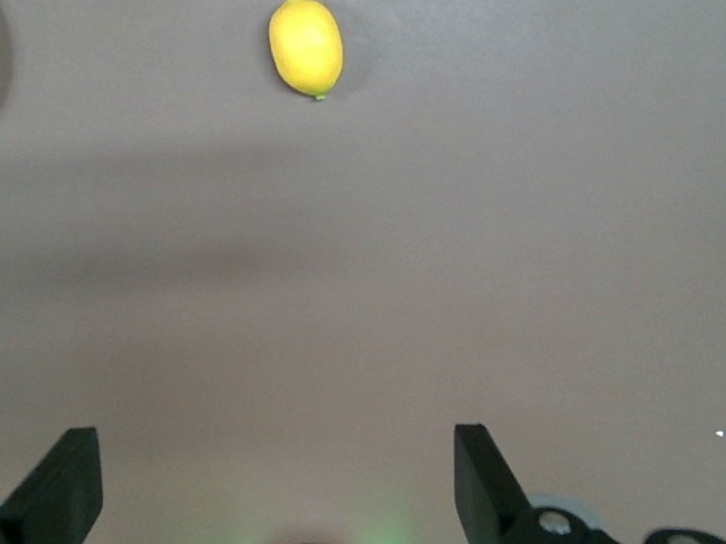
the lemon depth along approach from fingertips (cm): 38
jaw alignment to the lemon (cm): right: 0, up: 17
